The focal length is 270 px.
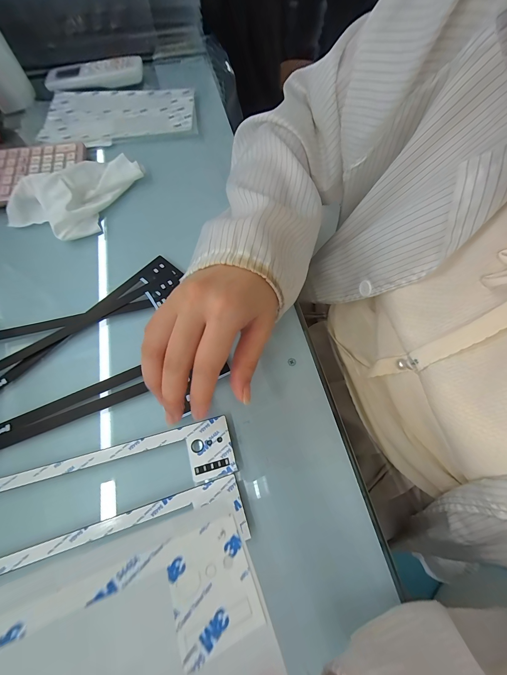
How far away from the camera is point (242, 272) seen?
0.612 feet

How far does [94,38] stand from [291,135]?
0.531m

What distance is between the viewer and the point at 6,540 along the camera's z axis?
200 mm

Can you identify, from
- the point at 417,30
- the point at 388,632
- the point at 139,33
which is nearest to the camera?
the point at 388,632

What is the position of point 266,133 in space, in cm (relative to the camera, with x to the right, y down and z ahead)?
(1.3, -20.6, 27.2)

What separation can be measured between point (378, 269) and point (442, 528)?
0.257 meters

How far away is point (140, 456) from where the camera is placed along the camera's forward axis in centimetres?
22.4

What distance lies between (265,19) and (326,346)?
0.968 metres

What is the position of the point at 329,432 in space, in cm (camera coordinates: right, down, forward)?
(6.8, 8.6, 24.3)

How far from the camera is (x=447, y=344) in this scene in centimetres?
21.4

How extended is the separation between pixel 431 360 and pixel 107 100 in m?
0.617

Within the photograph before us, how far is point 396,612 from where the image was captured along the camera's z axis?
0.162 meters

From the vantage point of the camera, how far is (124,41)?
19.95 inches

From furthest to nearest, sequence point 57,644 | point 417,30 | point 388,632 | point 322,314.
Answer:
point 322,314, point 417,30, point 388,632, point 57,644

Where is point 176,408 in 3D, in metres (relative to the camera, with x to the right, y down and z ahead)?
(-0.055, 0.051, 0.192)

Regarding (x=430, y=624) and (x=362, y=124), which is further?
(x=362, y=124)

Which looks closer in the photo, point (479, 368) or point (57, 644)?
point (57, 644)

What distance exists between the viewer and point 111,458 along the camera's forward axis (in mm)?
223

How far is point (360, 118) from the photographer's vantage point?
0.233 metres

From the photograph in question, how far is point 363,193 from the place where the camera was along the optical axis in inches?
11.91

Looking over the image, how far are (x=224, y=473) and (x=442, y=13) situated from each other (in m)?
0.349

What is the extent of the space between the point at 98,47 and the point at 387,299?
71.3 centimetres
